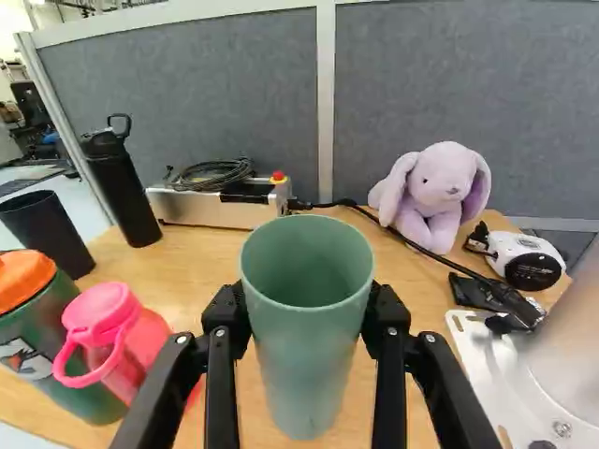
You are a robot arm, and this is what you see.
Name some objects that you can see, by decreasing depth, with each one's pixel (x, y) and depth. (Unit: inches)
coiled black cable: [209, 176], 22.2 in
white and black device: [249, 203], 19.6 in
purple bunny plush toy: [426, 195], 15.8 in
black water bottle: [109, 161], 15.8 in
white and black device: [527, 262], 13.7 in
pink water bottle: [121, 339], 6.4 in

